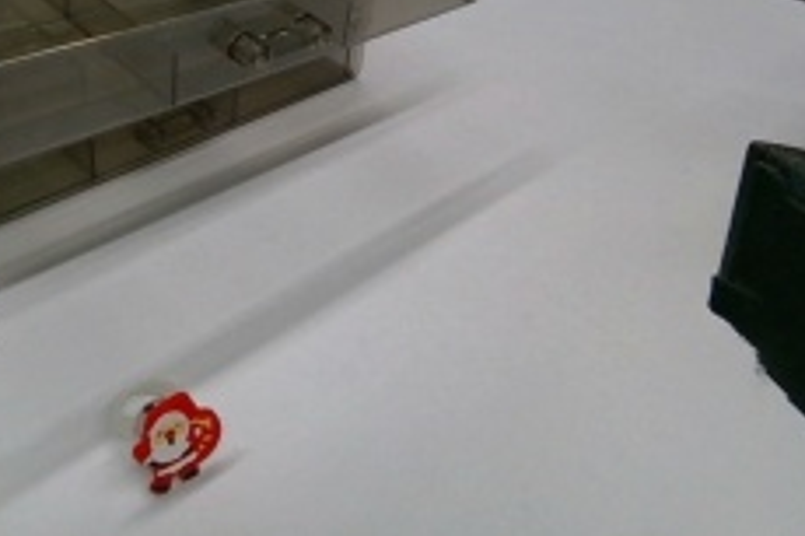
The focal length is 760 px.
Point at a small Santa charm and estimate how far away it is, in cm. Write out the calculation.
Position in the image: (180, 429)
Endpoints: (139, 457), (215, 415)
Span in the image = √((215 − 139)² + (457 − 415)²) = 87 px
Actual span ≈ 2.2 cm
Depth = focal length × actual span / span in the image = 760 × 2.2 / 87 = 19.2 cm
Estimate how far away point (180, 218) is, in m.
0.291
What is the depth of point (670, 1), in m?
0.518
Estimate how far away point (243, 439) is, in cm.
21.7
